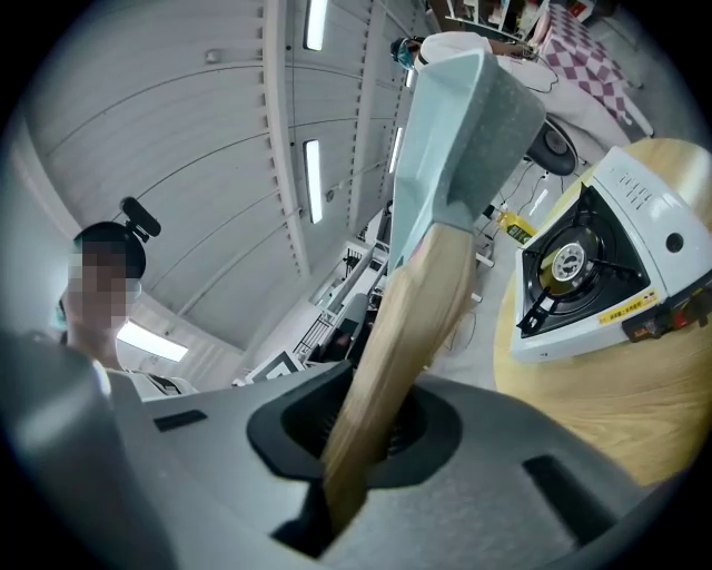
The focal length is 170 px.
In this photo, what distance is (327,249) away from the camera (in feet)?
13.194

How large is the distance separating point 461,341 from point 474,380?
0.620 m

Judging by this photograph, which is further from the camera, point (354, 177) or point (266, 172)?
point (354, 177)

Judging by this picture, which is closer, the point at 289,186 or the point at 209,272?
the point at 209,272

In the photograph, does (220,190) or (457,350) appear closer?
(220,190)

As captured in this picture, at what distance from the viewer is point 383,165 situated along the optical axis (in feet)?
13.703

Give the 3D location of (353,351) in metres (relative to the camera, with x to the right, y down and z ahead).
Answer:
(-0.005, 0.086, 0.194)

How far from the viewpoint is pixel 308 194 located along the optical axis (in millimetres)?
2069

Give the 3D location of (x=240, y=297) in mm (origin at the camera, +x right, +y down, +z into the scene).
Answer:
(-1777, 251, 2228)

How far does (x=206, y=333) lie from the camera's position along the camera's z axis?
5.300ft

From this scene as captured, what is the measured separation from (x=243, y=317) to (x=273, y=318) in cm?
60.1

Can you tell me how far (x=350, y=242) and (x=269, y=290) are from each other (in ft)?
7.805

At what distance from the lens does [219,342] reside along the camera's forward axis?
6.166ft

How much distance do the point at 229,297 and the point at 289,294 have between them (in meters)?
1.329

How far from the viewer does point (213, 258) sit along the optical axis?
1568mm

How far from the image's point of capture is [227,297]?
1984 millimetres

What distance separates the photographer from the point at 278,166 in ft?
5.486

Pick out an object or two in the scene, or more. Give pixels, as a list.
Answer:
- stove (589,263)
- pan (455,141)
- handle (401,330)
